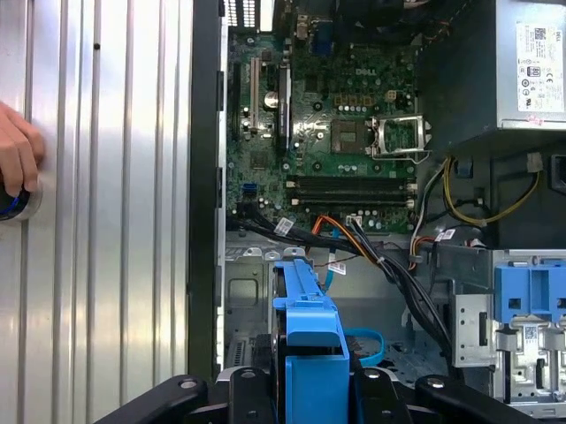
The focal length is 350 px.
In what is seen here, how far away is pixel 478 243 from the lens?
383 mm

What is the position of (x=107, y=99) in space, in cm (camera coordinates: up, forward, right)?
(14.7, 43.4, -21.7)

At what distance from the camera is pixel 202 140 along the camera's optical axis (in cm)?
26.6

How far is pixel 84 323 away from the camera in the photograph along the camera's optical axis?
0.42 m

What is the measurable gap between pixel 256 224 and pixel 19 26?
1.283 feet

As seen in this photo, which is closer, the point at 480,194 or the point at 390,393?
the point at 390,393

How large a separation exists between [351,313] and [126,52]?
1.436 feet

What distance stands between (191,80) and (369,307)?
1.116 ft

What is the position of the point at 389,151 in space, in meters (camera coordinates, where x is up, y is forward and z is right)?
(0.082, 0.438, 0.135)

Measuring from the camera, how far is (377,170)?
0.44m

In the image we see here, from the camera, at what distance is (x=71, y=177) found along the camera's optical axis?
42.7 cm

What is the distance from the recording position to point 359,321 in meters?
0.45

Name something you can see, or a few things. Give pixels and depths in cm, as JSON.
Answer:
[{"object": "knob", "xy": [13, 208], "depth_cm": 39.5}]

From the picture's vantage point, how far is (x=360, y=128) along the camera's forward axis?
17.10 inches

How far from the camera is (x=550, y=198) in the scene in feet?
1.15

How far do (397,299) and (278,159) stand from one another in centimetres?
23.6

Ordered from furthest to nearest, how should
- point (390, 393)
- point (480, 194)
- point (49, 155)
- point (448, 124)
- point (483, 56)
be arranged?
point (480, 194) → point (49, 155) → point (448, 124) → point (483, 56) → point (390, 393)

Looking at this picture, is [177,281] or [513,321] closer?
[513,321]
